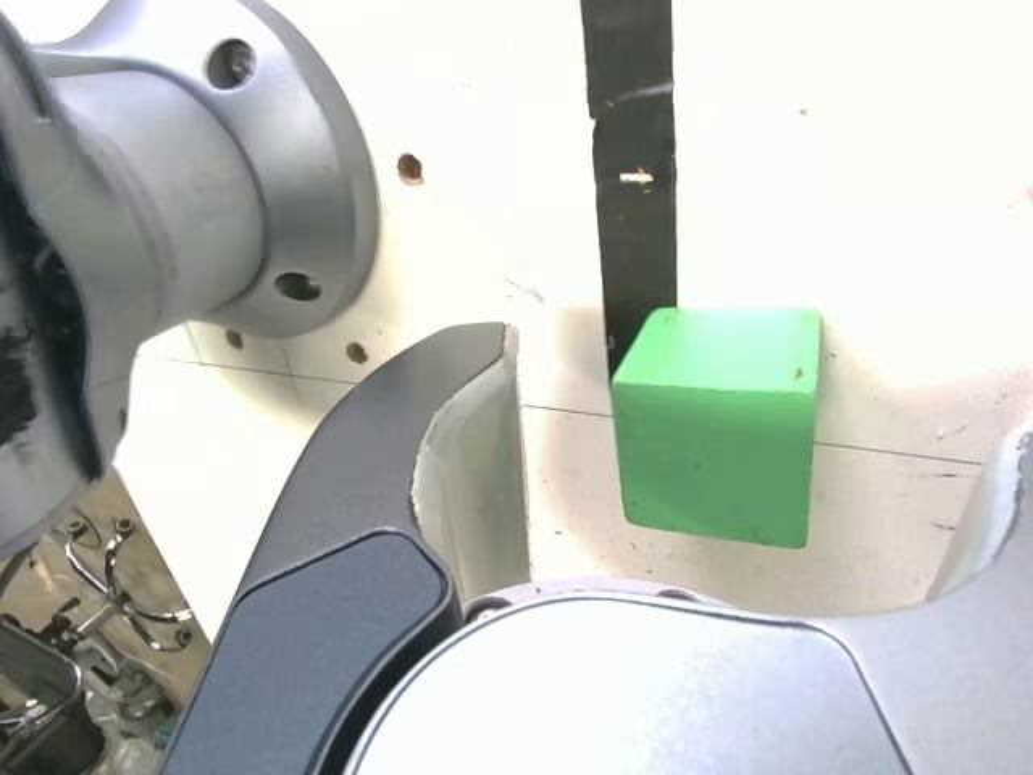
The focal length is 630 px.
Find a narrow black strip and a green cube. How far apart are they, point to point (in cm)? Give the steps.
Narrow black strip: at (633, 162), depth ≈ 14.7 cm
Green cube: at (719, 423), depth ≈ 12.6 cm
Difference in the image plane ≈ 6.1 cm
Depth difference = 14.7 - 12.6 = 2.1 cm
Straight-line distance = √(difference in the image plane² + depth difference²) = √(6.1² + 2.1²) = 6.5 cm
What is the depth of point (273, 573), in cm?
7.1
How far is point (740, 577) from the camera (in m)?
0.197
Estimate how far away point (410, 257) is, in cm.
18.7
